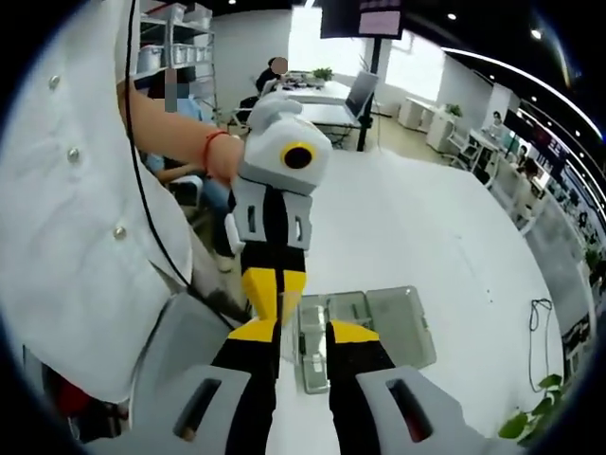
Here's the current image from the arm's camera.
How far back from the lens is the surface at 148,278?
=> 0.152 metres
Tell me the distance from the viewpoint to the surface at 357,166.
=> 0.701 metres
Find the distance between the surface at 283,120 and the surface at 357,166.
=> 0.618 metres
